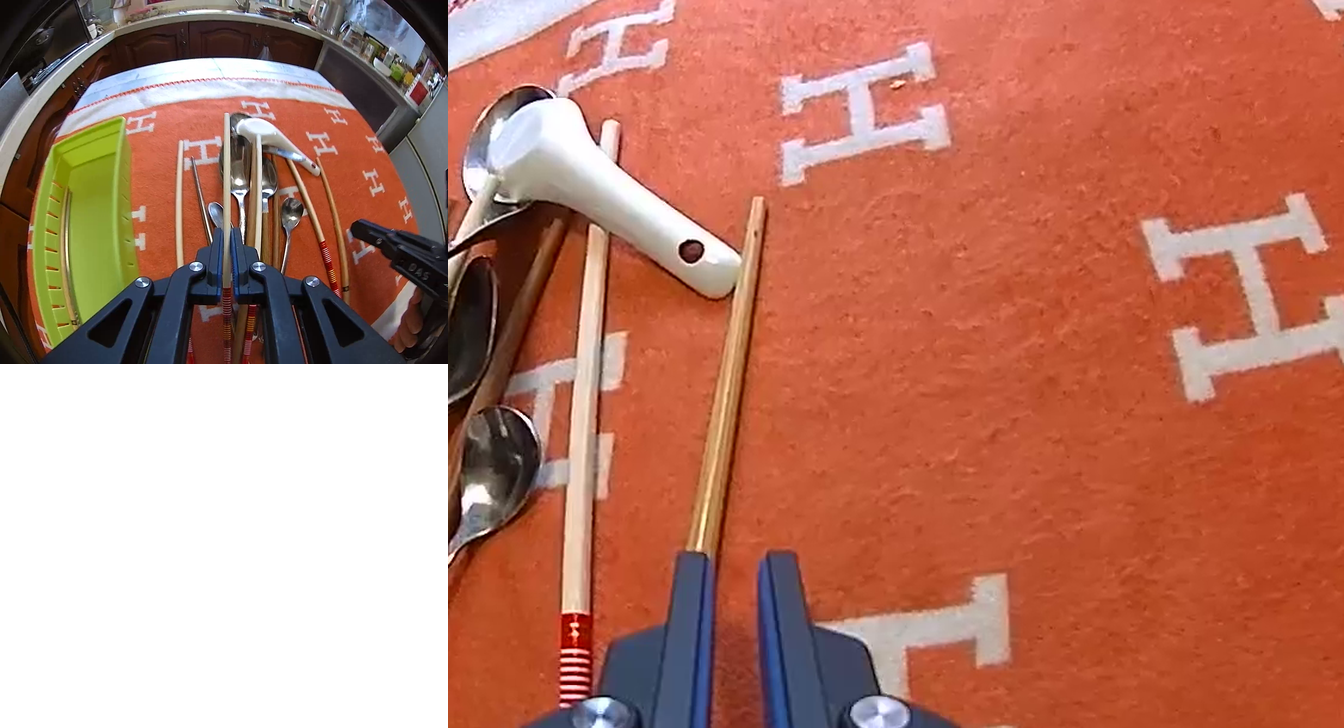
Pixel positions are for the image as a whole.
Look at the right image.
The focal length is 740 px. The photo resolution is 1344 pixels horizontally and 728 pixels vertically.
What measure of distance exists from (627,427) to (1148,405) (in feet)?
0.382

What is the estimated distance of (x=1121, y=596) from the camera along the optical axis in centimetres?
12.7

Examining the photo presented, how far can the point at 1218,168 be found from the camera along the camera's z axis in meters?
0.164

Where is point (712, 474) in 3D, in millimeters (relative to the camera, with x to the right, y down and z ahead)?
(-38, 23, 149)

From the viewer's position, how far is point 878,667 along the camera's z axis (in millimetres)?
129

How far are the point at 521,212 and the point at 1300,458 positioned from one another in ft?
0.691

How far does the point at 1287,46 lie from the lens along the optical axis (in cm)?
17.7

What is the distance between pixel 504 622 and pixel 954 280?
0.131 m

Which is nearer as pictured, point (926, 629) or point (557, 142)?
point (926, 629)

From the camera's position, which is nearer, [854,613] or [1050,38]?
[854,613]

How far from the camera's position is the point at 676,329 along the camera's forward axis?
17.2 cm

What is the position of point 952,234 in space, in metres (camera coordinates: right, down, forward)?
(0.014, -0.030, 0.169)

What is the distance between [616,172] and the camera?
18.4cm

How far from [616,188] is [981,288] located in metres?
0.100

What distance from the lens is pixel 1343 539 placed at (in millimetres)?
121

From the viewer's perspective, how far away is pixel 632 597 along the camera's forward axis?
0.143 metres

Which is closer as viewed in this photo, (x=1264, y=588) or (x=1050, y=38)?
(x=1264, y=588)

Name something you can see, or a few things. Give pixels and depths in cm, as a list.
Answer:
- bamboo chopstick [725,386]: 15.8 cm
